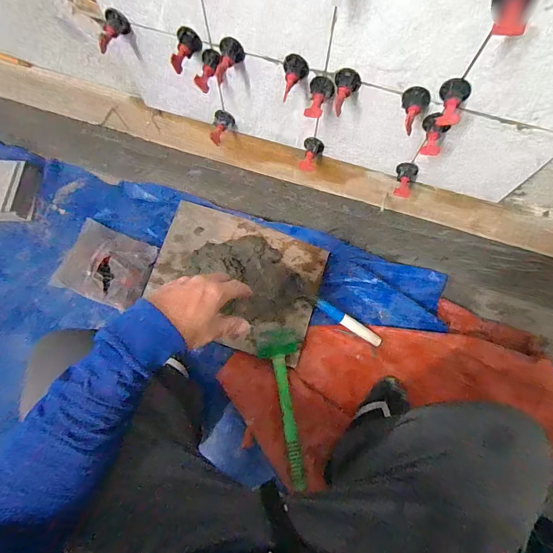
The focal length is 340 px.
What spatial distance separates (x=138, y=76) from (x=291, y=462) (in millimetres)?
798

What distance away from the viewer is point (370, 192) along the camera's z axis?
604 mm

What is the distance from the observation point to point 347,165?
22.38 inches

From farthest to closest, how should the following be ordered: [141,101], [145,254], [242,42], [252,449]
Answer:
[145,254] → [252,449] → [141,101] → [242,42]

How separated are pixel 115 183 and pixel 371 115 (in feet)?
2.536

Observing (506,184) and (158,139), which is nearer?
(506,184)

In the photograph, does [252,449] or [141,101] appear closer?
[141,101]

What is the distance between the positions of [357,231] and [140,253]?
55.1 centimetres

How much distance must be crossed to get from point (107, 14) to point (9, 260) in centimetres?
76.0

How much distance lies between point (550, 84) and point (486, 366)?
61.8cm

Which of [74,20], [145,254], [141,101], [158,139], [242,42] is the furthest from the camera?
[145,254]

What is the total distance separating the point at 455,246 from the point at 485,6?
0.507 metres

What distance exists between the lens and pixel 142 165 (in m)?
0.880

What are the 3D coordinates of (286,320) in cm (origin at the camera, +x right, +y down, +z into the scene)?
(2.4, 11.0, 85.3)

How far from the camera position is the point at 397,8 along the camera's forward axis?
325mm

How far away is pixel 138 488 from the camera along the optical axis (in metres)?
0.420

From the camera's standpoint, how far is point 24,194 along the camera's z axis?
926 millimetres

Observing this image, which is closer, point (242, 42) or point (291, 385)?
point (242, 42)

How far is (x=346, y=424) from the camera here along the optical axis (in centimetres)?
78.8

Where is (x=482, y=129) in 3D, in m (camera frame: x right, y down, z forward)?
(0.254, -0.181, 0.416)

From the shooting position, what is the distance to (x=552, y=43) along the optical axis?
0.310 metres

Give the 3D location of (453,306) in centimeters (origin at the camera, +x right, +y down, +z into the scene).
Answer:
(45.5, 7.6, 86.9)

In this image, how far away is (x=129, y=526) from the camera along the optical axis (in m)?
0.402
